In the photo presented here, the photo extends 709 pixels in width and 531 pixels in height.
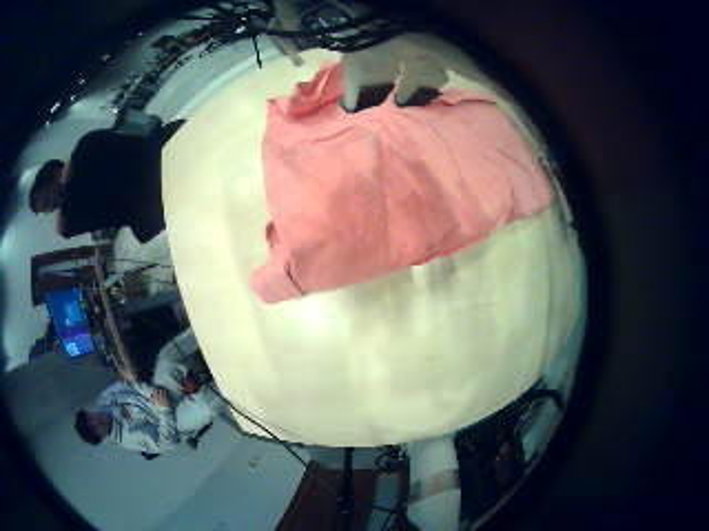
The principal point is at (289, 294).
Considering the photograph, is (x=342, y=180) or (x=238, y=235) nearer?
(x=342, y=180)

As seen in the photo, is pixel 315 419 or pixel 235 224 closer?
pixel 235 224

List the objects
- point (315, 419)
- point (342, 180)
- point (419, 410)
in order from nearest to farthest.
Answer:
point (342, 180)
point (419, 410)
point (315, 419)

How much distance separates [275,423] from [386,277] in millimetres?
336

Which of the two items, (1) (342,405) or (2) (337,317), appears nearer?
(2) (337,317)

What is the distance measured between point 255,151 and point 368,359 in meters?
0.324

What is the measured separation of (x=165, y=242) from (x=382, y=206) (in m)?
2.002

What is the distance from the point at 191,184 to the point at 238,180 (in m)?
0.119

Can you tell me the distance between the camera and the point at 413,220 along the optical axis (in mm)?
116

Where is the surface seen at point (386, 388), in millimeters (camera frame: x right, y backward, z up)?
(132, -187, -128)

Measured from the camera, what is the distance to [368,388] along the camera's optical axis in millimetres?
196

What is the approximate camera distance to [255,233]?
0.213 m

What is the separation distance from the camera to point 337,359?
206 millimetres

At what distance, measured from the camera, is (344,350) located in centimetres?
20.0

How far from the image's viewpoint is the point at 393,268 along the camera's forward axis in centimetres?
13.1

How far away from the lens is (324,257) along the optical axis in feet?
0.349

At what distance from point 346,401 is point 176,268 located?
1.293 feet

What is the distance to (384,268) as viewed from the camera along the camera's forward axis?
0.130m

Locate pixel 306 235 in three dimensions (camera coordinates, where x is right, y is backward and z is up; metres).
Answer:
(0.011, -0.100, 0.037)

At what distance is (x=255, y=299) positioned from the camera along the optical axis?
0.770ft

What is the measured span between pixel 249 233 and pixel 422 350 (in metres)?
0.271

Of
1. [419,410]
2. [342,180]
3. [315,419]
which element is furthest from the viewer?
[315,419]

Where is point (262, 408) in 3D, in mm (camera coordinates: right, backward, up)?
(-53, -286, -226)
